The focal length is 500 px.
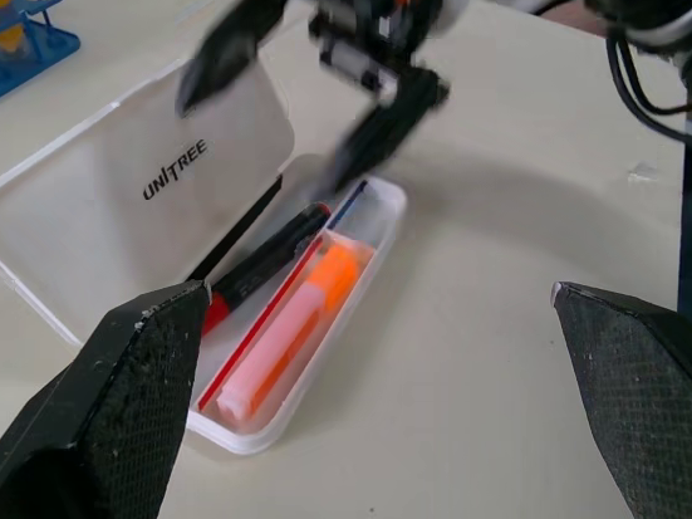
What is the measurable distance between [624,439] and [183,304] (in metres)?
0.075

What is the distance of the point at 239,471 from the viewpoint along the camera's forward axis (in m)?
0.222

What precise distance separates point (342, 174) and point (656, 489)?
0.515 feet

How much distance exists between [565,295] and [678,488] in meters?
0.040

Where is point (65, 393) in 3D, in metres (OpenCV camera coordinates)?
(-0.035, 0.017, 0.060)

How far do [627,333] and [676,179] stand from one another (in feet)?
1.376

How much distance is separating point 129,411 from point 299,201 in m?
0.276

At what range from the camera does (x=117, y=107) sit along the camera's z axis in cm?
23.4

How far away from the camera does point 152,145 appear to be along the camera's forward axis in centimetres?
25.4

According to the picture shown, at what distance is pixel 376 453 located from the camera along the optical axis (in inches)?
9.29

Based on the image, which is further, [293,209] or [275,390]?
[293,209]

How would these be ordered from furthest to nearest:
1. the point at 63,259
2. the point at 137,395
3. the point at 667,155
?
the point at 667,155 > the point at 63,259 > the point at 137,395

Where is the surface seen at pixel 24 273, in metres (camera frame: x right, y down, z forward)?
(-0.135, 0.006, 0.205)

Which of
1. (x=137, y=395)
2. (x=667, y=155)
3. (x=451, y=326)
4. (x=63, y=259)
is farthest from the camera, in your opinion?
(x=667, y=155)

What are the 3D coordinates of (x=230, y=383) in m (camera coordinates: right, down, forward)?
(-0.053, 0.057, 0.226)

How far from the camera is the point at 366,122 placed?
0.676 ft

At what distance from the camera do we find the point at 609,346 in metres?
0.083

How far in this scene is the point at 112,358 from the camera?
0.065 metres

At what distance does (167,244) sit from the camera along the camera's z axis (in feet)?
0.876

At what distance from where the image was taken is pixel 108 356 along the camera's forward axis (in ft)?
0.214

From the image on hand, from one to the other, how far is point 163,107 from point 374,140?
0.123 meters

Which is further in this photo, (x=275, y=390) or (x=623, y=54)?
(x=623, y=54)

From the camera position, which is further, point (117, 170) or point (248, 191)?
point (248, 191)
